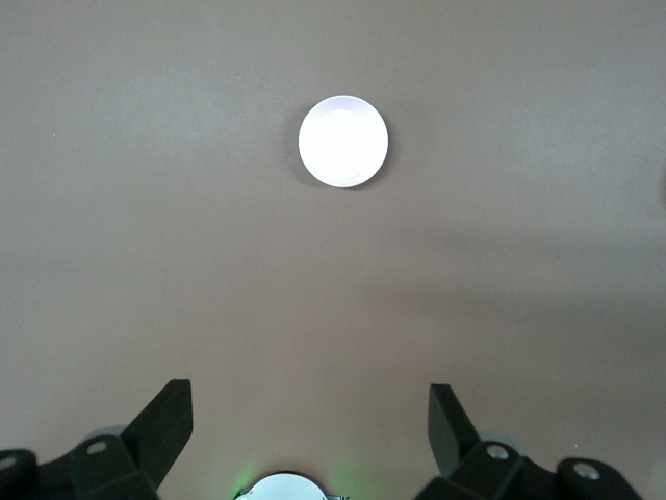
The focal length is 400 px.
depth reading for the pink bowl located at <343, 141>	58.3 cm
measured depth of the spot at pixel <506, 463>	10.1 cm
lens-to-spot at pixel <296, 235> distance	61.4 cm
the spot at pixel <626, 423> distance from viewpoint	66.3 cm
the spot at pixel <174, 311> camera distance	64.1 cm
